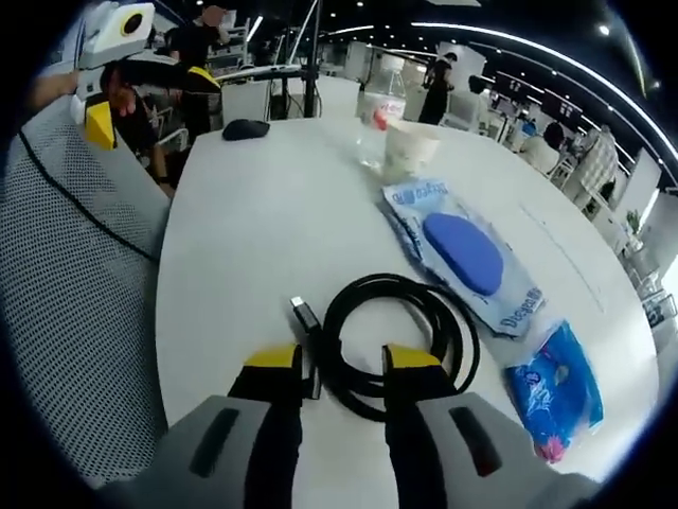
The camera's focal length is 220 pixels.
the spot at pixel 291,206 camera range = 24.0 centimeters
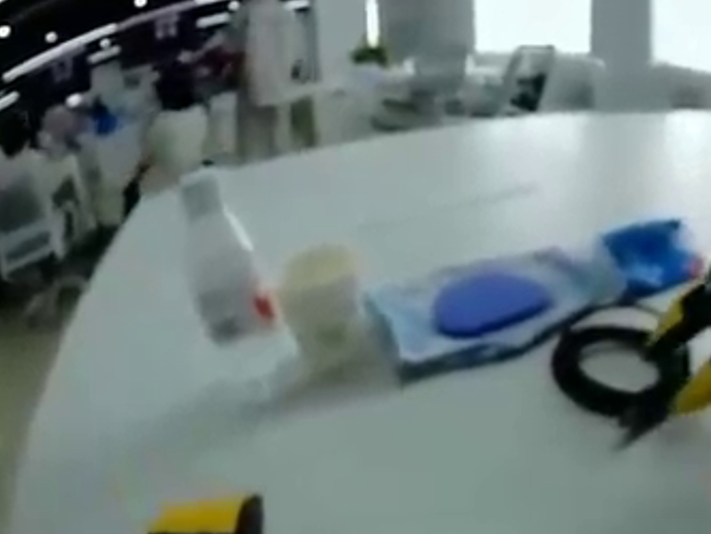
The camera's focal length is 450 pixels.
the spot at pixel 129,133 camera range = 300.0 centimeters
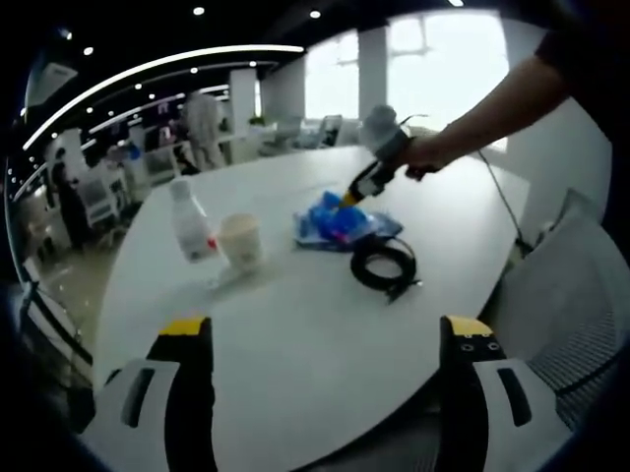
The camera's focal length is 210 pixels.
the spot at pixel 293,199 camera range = 59.4 centimeters
